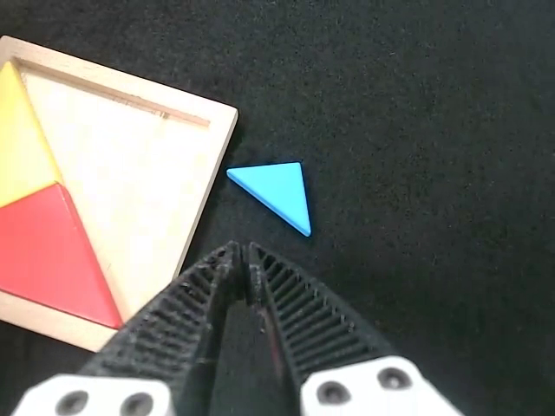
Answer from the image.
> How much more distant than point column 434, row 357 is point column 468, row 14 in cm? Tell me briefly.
Point column 468, row 14 is 5.3 centimeters farther back.
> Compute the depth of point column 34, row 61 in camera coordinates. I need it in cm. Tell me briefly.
Somewhere near 18.9 centimeters.
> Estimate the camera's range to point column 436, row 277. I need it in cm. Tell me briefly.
Approximately 17.9 centimeters.
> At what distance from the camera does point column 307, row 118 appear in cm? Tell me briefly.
Somewhere near 19.7 centimeters.
